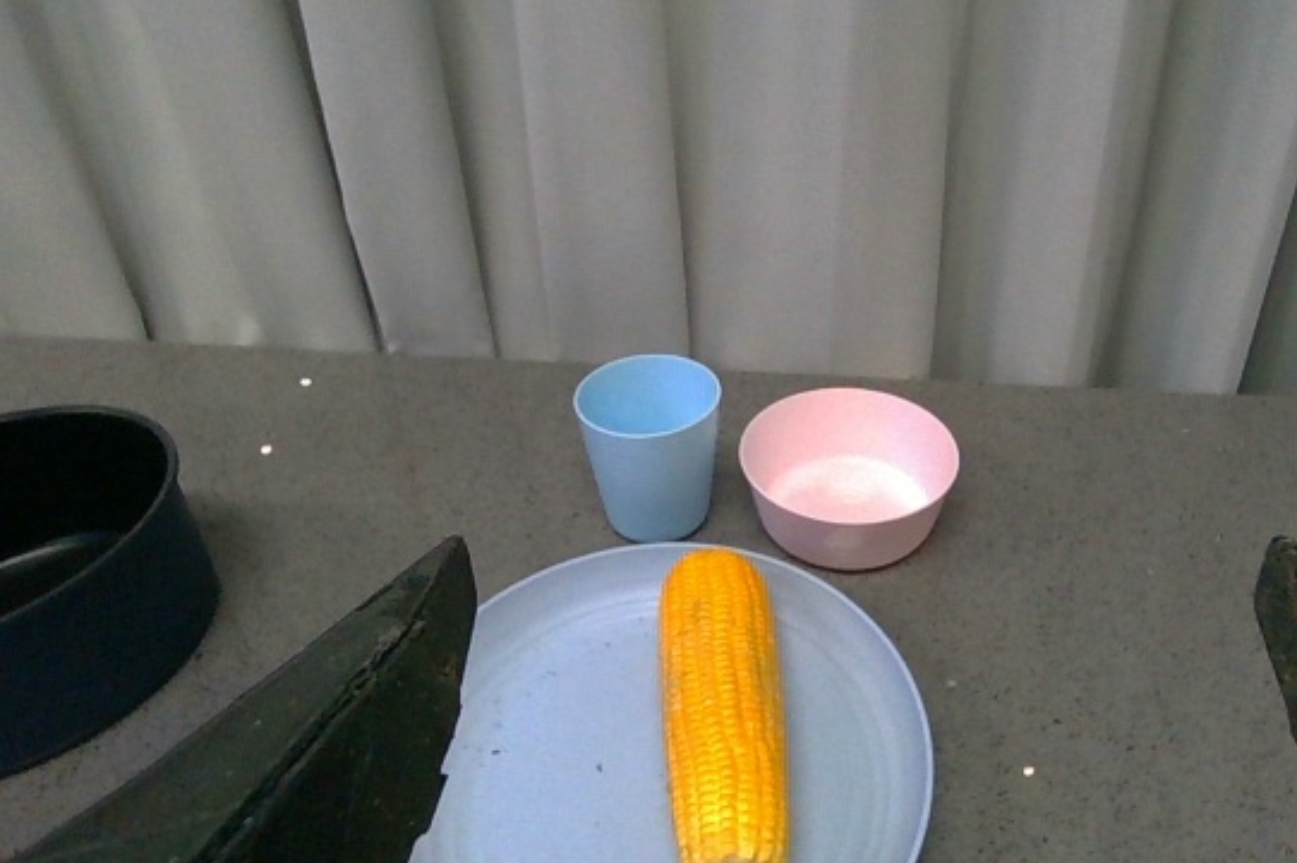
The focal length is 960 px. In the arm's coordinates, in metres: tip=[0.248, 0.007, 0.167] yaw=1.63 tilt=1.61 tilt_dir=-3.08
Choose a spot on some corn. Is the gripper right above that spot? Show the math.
Corn: at (722, 689)
Spot straight below the gripper: below the picture
Gap right in the picture ~ -0.034 m
Gap up in the picture ~ 0.196 m
Picture right, in the arm's axes = (cos(yaw), sin(yaw)) = (cos(1.63), sin(1.63)) = (-0.059, 0.998)
Picture up, in the arm's axes = (-sin(yaw), cos(yaw)) = (-0.998, -0.059)
Move = gap right * picture right + gap up * picture up = -0.034 * (-0.059, 0.998) + 0.196 * (-0.998, -0.059) = (-0.194, -0.045) m
Goal = tip + move = (0.248, 0.007) + (-0.194, -0.045) = (0.054, -0.038) m
Distance to move = sqrt((-0.194)**2 + (-0.045)**2) = 0.199 m
Lined up (within 0.02 m)? 0.199 >= 0.02, so no
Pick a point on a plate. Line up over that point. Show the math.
Plate: at (552, 821)
Spot straight below the gripper: below the picture
Gap right in the picture ~ -0.104 m
Gap up in the picture ~ 0.170 m
Picture right, in the arm's axes = (cos(yaw), sin(yaw)) = (cos(1.63), sin(1.63)) = (-0.059, 0.998)
Picture up, in the arm's axes = (-sin(yaw), cos(yaw)) = (-0.998, -0.059)
Move = gap right * picture right + gap up * picture up = -0.104 * (-0.059, 0.998) + 0.170 * (-0.998, -0.059) = (-0.164, -0.114) m
Goal = tip + move = (0.248, 0.007) + (-0.164, -0.114) = (0.084, -0.107) m
Distance to move = sqrt((-0.164)**2 + (-0.114)**2) = 0.200 m
Lined up before moving (within 0.02 m)? 0.200 >= 0.02, so no
